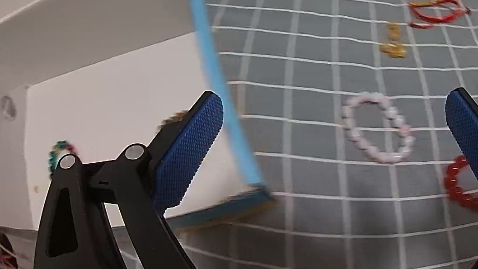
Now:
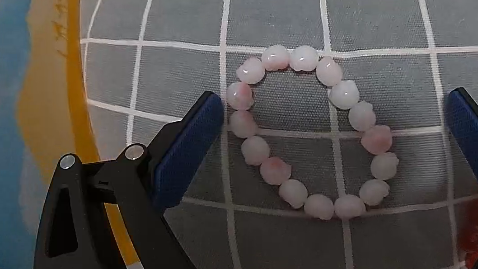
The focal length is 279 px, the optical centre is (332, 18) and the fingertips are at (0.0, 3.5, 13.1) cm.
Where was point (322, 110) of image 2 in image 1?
[383, 118]
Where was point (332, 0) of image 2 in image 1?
[384, 74]
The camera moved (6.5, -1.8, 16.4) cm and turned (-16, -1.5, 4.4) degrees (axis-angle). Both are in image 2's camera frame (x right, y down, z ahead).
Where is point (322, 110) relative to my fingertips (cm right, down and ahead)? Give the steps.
In image 1: (383, 118)
Lens distortion: too large to triangulate
Depth ≈ 11.2 cm
Right of the camera = (x - centre x) * depth / focal length = (322 - 332) * 11.2 / 279 = -0.4 cm
Down from the camera = (y - centre y) * depth / focal length = (110 - 18) * 11.2 / 279 = 3.7 cm
From the fingertips = (right, down, depth) - fingertips = (-0.4, 3.7, 11.2) - (0.0, 3.5, 13.1) = (-0.4, 0.2, -1.9) cm
Between the fingers? yes
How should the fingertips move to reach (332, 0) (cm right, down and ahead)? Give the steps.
In image 1: (384, 74)
Lens distortion: small
Corrected for the turn = (384, 74) rotated by (16, 1.5, -4.4) degrees = (392, -9)
Disparity in x = 392 - 332 = 60 px
Pixels from centre = 392 - 332 = 60 px
Depth = (focal length * move right - pixels from centre * move ahead) / disparity = (279 * 6.5 - 60 * 16.4) / 60 = (1813.5 - 984) / 60 = 829.5 / 60 = 13.8 cm
Right of the camera = (x - centre x) * depth / focal length = (332 - 332) * 13.8 / 279 = 0.0 cm
Down from the camera = (y - centre y) * depth / focal length = (0 - 18) * 13.8 / 279 = -0.9 cm
From the fingertips = (right, down, depth) - fingertips = (0.0, -0.9, 13.8) - (0.0, 3.5, 13.1) = (0.0, -4.4, 0.7) cm
Between the fingers? no
